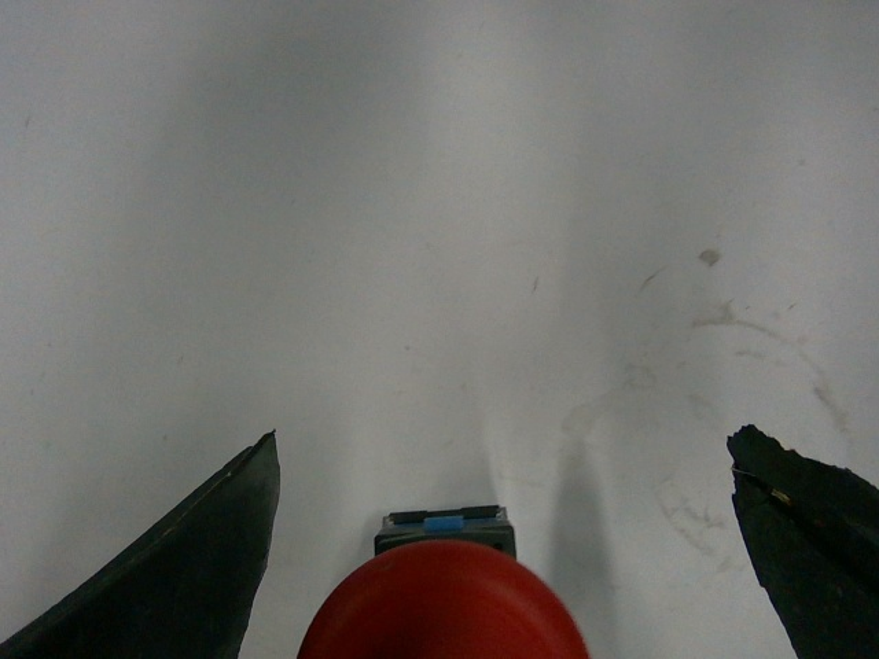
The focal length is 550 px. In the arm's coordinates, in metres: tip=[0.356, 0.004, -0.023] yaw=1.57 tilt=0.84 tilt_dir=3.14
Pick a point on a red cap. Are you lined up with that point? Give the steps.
Red cap: at (431, 597)
Where the gripper would land if it went straight down: (486, 480)
Error right in the image ≈ -0.012 m
Error up in the image ≈ -0.019 m
Image right, in the arm's axes = (cos(yaw), sin(yaw)) = (cos(1.57), sin(1.57)) = (0.001, 1.000)
Image up, in the arm's axes = (-sin(yaw), cos(yaw)) = (-1.000, 0.001)
Move = error right × image right + error up × image up = -0.012 × (0.001, 1.000) + (-0.019) × (-1.000, 0.001) = (0.019, -0.012) m
Target = tip + move = (0.356, 0.004) + (0.019, -0.012) = (0.375, -0.008) m
Distance to move = √(0.019² + (-0.012)²) = 0.022 m
Lined up (within 0.02 m)? 0.022 ≥ 0.02, so no
